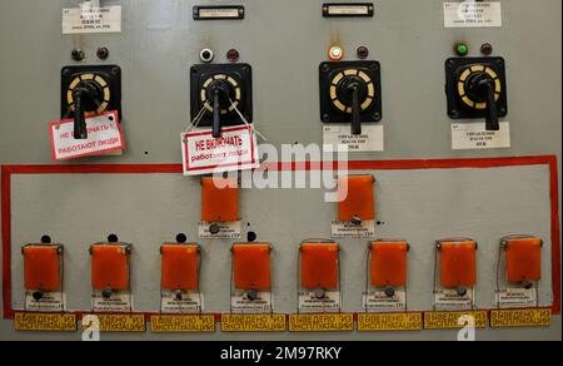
Question: From this vantage point, how far off is the rotary switch at <222, 95>? [cm] Answer in JSON.
Answer: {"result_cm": 82.4}

Question: Let me know the depth of the white label card at <219, 151>. [cm] Answer in JSON.
Answer: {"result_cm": 84.4}

Question: Quick check: how far is the rotary switch at <222, 95> from the switch knob at <85, 104>? [cm] Answer in JSON.
Answer: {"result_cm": 18.3}

